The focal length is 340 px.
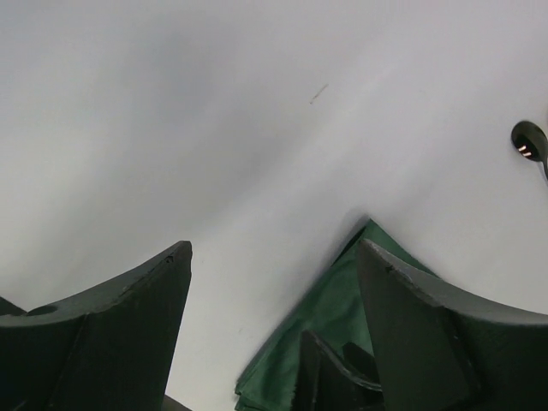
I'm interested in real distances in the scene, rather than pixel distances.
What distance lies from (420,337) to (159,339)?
8.0 cm

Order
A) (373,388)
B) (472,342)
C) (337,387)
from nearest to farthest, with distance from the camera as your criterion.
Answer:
(472,342)
(373,388)
(337,387)

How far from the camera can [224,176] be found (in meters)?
0.296

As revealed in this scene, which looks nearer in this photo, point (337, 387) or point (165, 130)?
point (337, 387)

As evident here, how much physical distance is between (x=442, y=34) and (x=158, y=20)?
27.0cm

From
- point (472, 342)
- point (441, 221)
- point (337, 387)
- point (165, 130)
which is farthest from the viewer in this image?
point (441, 221)

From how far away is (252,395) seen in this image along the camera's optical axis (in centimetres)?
34.9

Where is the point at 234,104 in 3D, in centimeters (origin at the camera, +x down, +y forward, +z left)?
(-8.7, 28.5, 3.3)

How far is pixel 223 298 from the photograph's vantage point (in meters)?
0.319

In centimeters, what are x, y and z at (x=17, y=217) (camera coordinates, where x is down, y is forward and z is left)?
(0.9, 25.5, 19.6)

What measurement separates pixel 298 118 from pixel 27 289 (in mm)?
269

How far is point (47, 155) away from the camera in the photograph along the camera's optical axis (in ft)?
0.828

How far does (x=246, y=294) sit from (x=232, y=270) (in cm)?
3.0

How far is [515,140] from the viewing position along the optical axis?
0.384 meters

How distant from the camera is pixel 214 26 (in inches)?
10.58

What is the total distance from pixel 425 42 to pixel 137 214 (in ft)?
1.046

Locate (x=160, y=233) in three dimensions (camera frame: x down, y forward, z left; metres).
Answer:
(0.024, 0.289, 0.097)

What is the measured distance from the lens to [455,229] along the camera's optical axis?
0.388 metres

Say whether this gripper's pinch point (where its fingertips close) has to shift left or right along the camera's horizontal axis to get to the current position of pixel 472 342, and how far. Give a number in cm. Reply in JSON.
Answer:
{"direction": "right", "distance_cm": 4.0}

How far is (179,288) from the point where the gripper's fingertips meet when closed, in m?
0.042

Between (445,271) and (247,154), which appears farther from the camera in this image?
(445,271)

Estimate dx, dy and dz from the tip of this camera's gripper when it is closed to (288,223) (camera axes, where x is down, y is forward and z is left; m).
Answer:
(-0.001, 0.174, -0.018)

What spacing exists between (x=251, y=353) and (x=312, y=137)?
22.6cm

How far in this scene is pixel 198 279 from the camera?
308mm

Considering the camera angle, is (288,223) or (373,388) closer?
(373,388)

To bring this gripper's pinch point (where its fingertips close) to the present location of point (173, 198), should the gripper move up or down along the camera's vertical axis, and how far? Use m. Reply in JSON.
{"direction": "up", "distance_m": 0.024}

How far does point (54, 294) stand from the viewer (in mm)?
273
